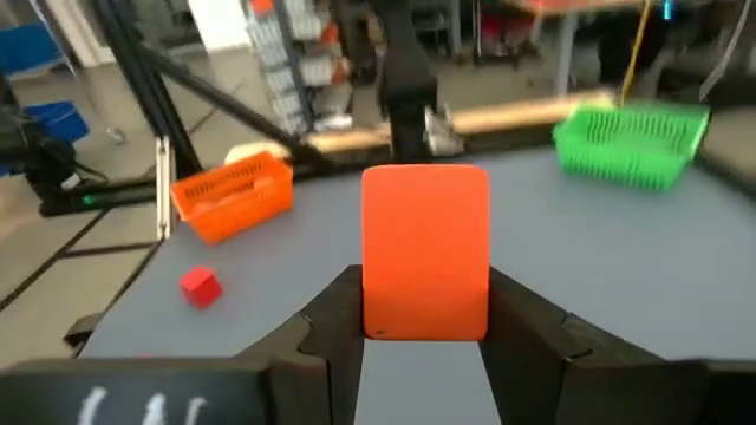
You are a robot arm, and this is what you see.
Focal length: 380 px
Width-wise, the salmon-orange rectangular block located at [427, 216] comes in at 30 mm.
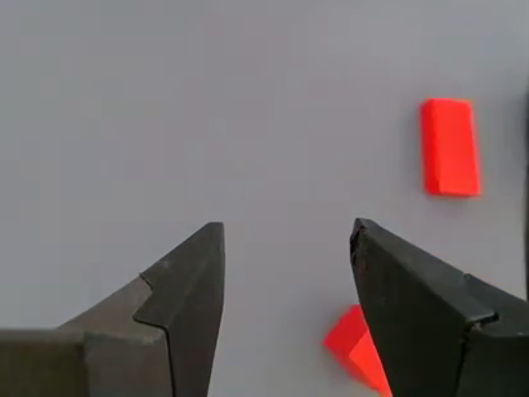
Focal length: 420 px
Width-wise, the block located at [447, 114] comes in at 33 mm.
